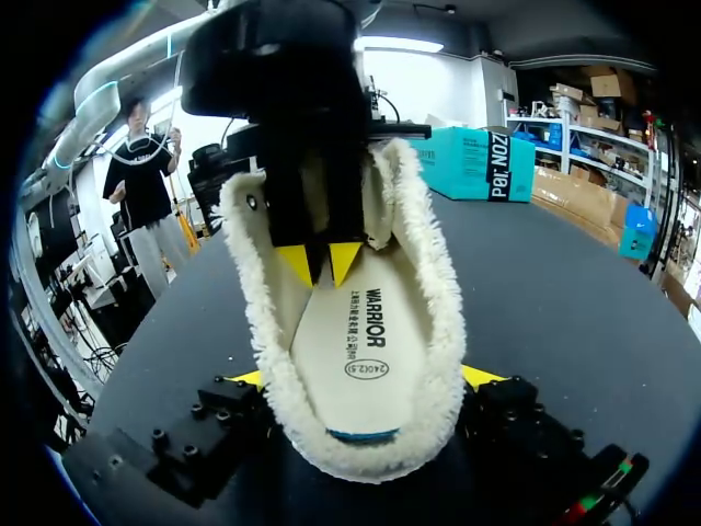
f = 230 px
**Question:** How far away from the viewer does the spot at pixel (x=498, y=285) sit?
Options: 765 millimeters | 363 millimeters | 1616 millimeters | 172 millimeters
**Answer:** 172 millimeters

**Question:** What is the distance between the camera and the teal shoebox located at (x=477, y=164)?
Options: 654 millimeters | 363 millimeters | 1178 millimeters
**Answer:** 363 millimeters

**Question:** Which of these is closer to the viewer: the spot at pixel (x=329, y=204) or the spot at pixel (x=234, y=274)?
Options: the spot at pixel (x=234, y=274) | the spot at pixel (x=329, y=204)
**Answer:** the spot at pixel (x=329, y=204)

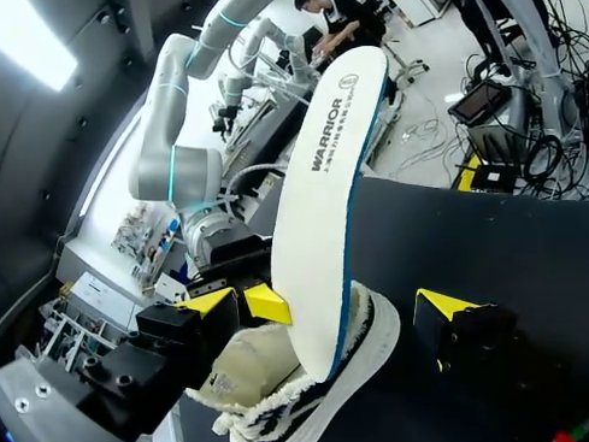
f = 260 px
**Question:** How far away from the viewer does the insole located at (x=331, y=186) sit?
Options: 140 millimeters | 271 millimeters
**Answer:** 140 millimeters

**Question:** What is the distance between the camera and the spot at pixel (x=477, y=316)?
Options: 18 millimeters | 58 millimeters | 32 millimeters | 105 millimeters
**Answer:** 58 millimeters

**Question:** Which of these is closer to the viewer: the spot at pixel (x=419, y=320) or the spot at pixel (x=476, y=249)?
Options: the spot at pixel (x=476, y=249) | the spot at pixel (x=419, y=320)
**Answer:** the spot at pixel (x=419, y=320)

